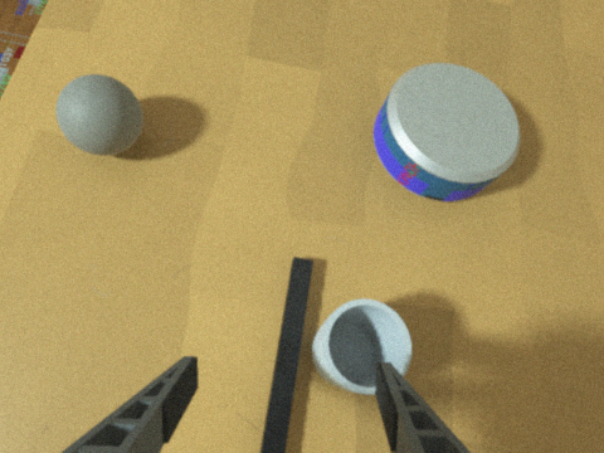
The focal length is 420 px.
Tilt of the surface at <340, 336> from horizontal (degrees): 0
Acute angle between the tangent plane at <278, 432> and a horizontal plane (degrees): 0
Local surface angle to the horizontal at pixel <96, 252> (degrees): 0
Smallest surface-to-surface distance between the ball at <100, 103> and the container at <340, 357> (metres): 0.141
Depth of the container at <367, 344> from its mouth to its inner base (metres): 0.040
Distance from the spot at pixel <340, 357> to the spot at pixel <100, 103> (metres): 0.178
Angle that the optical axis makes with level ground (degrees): 67
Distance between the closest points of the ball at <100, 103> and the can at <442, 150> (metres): 0.140
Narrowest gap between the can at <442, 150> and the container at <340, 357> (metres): 0.087
